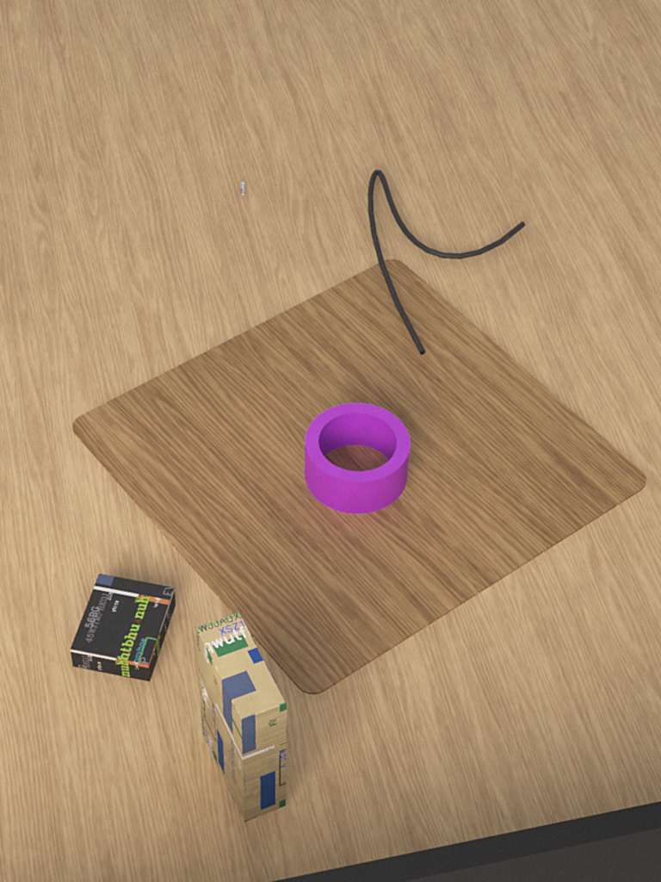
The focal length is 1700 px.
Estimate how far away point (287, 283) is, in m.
1.87
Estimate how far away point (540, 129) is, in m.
2.06
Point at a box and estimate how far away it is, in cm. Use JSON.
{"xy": [242, 716], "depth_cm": 131.3}
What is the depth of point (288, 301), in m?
1.85
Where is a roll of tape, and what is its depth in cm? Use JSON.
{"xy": [356, 431], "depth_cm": 169.5}
